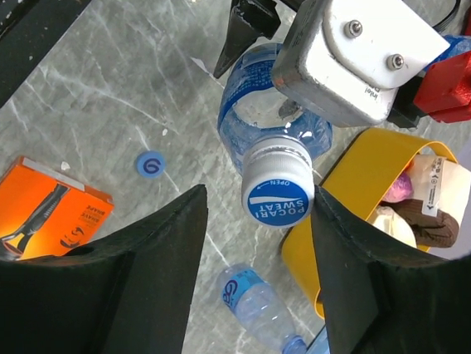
Q1. Should the camera pan left to bring the yellow basket at (359, 181) to the centre of the shot? Answer in JSON.
A1. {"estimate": "no"}

Q2. Going from the top of the image toward the bottom, which do you get to later: the bottle at (252, 300) or the cap at (278, 184)? Answer in JSON.
A2. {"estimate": "the bottle"}

Q3. Panning which way, right or left, would be a mistake if you want the yellow basket at (359, 181) centred in the shot? Answer in JSON.
A3. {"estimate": "left"}

